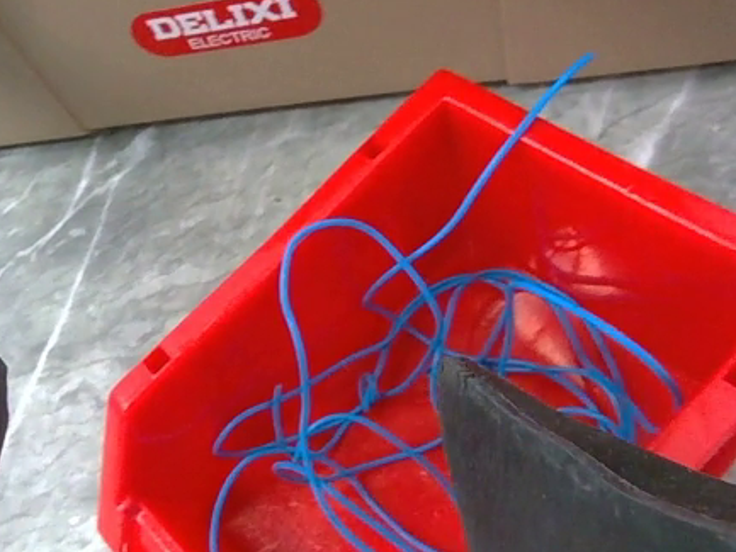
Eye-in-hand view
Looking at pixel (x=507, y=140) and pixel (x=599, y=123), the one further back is pixel (x=599, y=123).
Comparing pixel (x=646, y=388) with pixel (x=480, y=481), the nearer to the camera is pixel (x=480, y=481).
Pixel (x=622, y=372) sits 25.1 centimetres from the camera.
